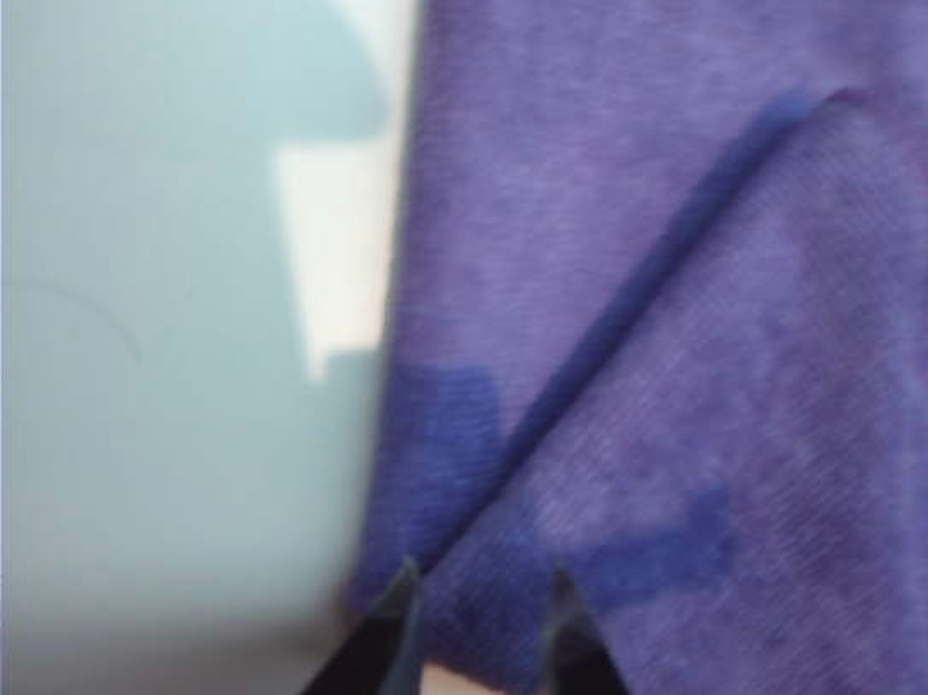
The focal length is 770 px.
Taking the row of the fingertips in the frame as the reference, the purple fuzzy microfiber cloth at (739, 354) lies above it.
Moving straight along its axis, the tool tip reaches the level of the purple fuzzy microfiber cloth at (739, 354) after 2.4 inches.
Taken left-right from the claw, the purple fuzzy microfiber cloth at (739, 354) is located 1.7 inches right.
